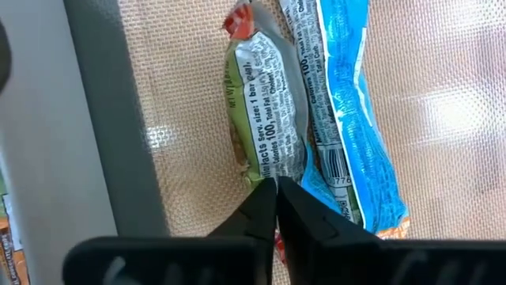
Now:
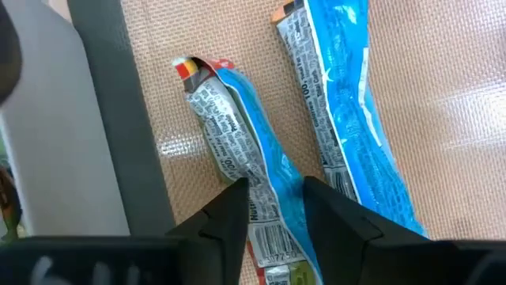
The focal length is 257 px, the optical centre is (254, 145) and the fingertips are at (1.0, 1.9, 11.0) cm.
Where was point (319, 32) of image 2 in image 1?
[323, 6]
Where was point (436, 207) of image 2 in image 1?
[415, 187]
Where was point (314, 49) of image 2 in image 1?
[317, 23]
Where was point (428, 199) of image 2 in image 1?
[408, 180]
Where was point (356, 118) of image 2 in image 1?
[352, 96]
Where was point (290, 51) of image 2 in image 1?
[291, 25]
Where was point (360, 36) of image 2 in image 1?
[361, 15]
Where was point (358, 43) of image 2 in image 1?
[359, 22]
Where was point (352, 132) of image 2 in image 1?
[347, 110]
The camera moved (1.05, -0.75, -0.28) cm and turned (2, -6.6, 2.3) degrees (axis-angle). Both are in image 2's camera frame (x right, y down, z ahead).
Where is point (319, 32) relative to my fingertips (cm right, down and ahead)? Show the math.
In image 1: (323, 6)
Lens distortion: small
With the camera's turn undone = (323, 6) rotated by (-2, 6.6, -2.3) degrees = (349, 9)
Parallax in x = 349 - 319 = 30 px
Pixels from centre = 349 - 254 = 95 px
Depth = (focal length × move right - pixels from centre × move ahead) / parallax = (257 × 1.05 - 95 × (-0.28)) / 30 = (269.85 - (-26.6)) / 30 = 296.45 / 30 = 9.9 cm
Right of the camera = (x - centre x) × depth / focal length = (319 - 254) × 9.9 / 257 = 2.5 cm
Down from the camera = (y - centre y) × depth / focal length = (32 - 145) × 9.9 / 257 = -4.4 cm
From the fingertips = (right, down, depth) - fingertips = (2.5, -4.4, 9.9) - (1.0, 1.9, 11.0) = (1.5, -6.3, -1.1) cm
Would the fingertips close on that exact spot? no
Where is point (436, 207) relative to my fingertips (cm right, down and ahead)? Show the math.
In image 1: (415, 187)
Lens distortion: small
With the camera's turn undone = (415, 187) rotated by (-2, 6.6, -2.3) degrees = (463, 193)
Parallax in x = 463 - 436 = 27 px
Pixels from centre = 463 - 254 = 209 px
Depth = (focal length × move right - pixels from centre × move ahead) / parallax = (257 × 1.05 - 209 × (-0.28)) / 27 = (269.85 - (-58.52)) / 27 = 328.37 / 27 = 12.2 cm
Right of the camera ≈ 8.8 cm
Down from the camera ≈ 3.0 cm
From the fingertips = (right, down, depth) - fingertips = (8.8, 3.0, 12.2) - (1.0, 1.9, 11.0) = (7.8, 1.1, 1.2) cm
Would the fingertips close on that exact spot? no
